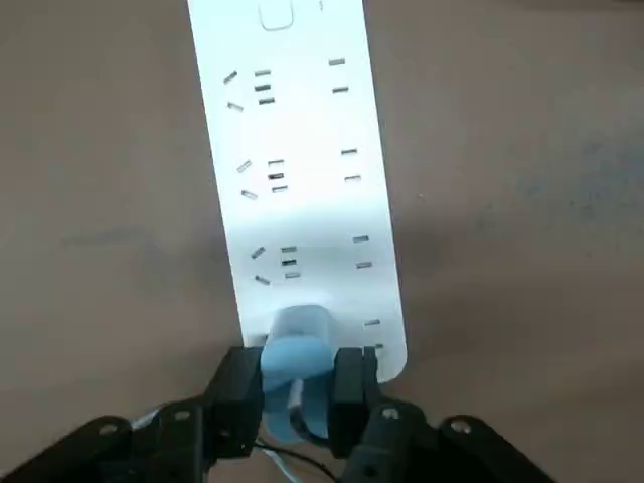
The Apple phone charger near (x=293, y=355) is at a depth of 5.5 inches.
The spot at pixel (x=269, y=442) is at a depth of 8.8 inches.
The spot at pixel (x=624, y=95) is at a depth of 8.1 inches.
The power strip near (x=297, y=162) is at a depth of 7.3 inches.
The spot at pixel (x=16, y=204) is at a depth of 8.2 inches.
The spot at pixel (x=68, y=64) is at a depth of 7.9 inches.
